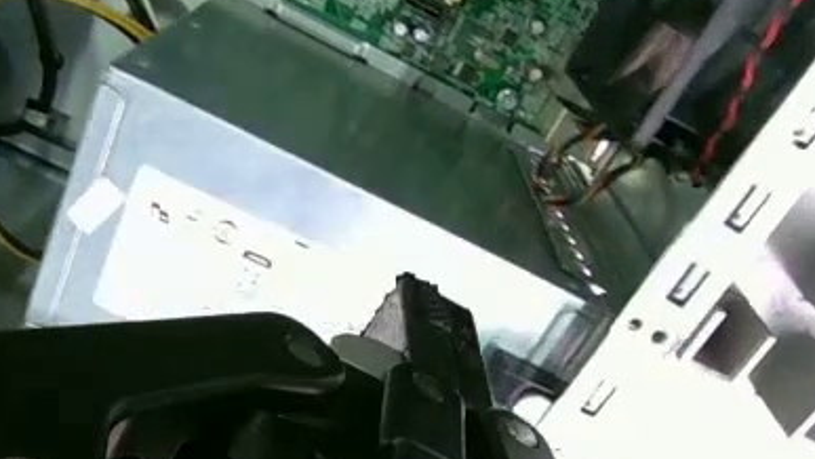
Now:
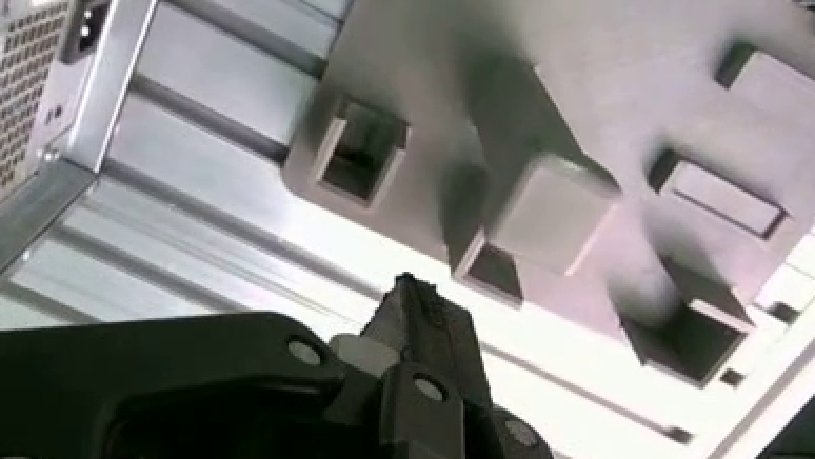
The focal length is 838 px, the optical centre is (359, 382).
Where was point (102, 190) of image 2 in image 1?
hidden
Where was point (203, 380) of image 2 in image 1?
on the gripper
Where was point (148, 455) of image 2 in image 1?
on the gripper
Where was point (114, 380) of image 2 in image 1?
on the gripper
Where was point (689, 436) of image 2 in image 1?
out of view
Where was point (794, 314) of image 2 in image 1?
out of view
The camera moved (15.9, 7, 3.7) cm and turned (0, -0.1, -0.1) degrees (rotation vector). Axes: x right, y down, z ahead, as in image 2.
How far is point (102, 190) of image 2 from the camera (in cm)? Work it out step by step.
In image 1: hidden, so can't triangulate
Depth by eye ≈ 37.2 cm
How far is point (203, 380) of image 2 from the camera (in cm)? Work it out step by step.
In image 1: it moves with the camera, so can't triangulate
Depth by eye ≈ 10.2 cm
